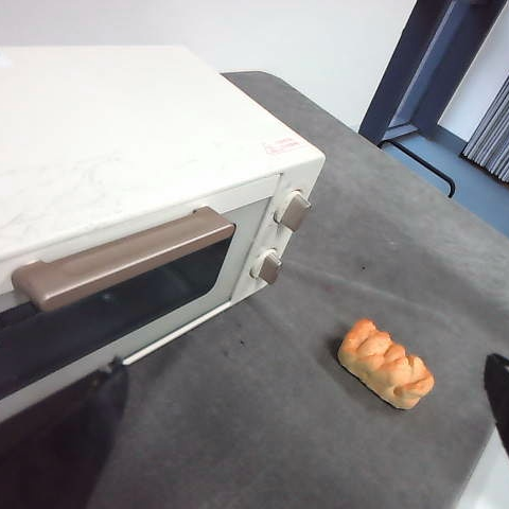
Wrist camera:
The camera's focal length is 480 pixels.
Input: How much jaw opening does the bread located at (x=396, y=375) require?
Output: 5.7 centimetres
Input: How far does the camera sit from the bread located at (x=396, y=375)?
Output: 49.7 centimetres
